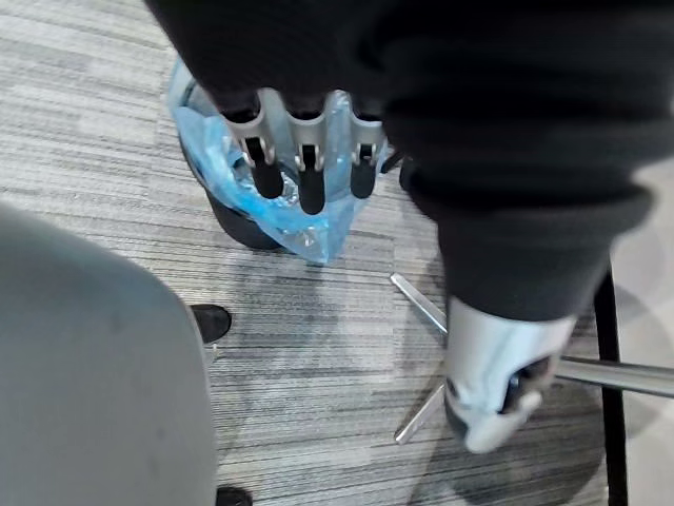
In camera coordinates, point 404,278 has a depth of 676 millimeters.
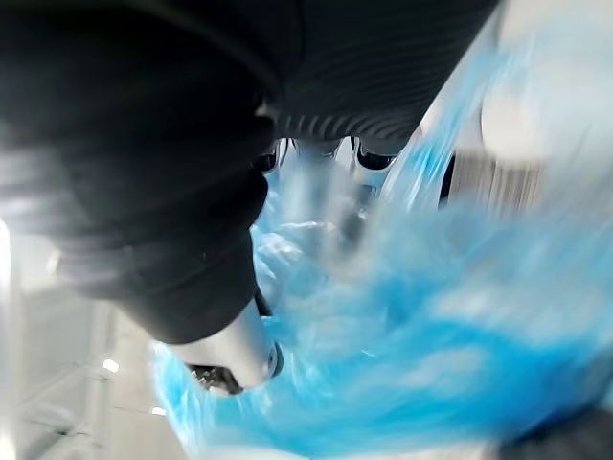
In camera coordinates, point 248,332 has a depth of 101 millimeters.
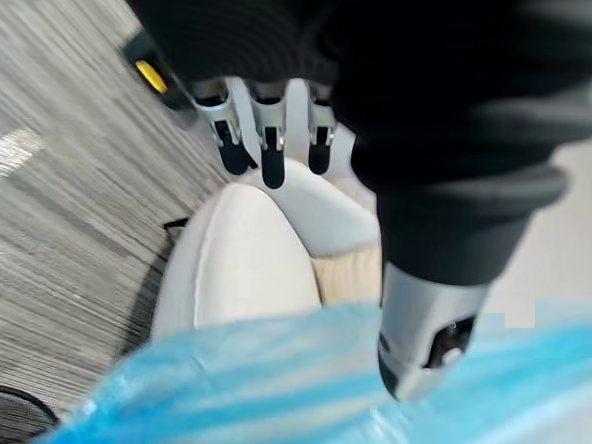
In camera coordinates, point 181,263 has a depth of 615 millimeters.
